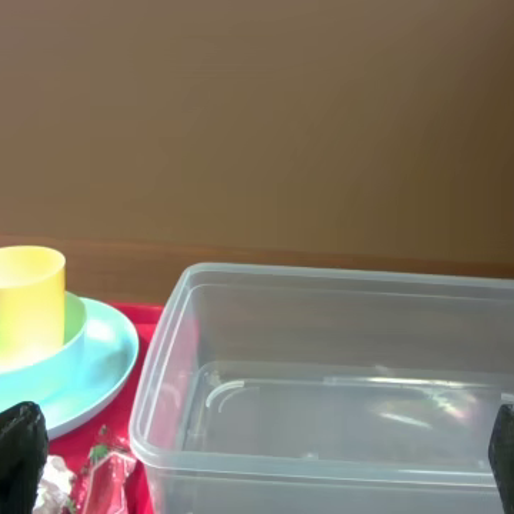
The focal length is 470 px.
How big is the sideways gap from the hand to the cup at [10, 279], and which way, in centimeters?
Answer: The arm's lateral step to align the jaws with the cup at [10, 279] is 19.3 centimetres to the left.
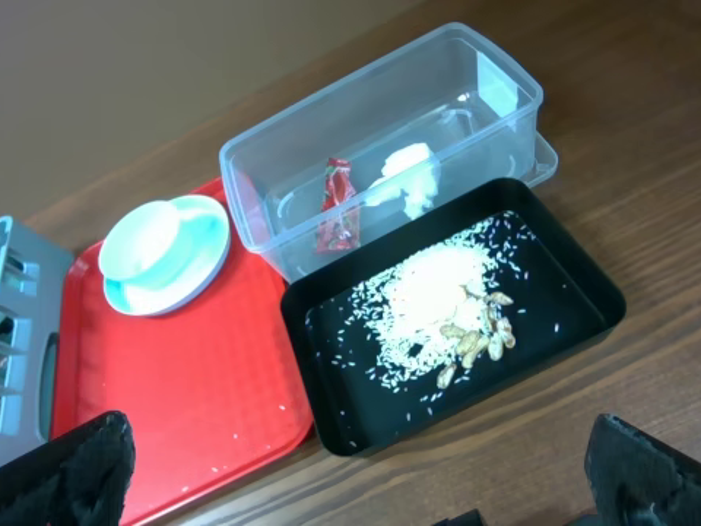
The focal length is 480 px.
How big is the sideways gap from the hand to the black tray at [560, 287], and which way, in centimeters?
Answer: The arm's lateral step to align the jaws with the black tray is 17.9 centimetres to the right.
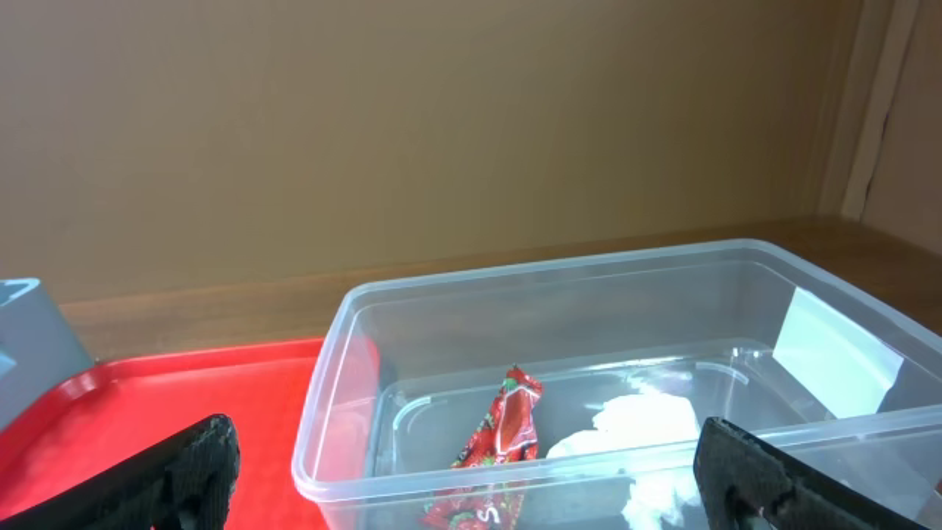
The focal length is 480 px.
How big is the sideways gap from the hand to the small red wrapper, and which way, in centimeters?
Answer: The arm's lateral step to align the jaws with the small red wrapper is 2.2 centimetres to the right.
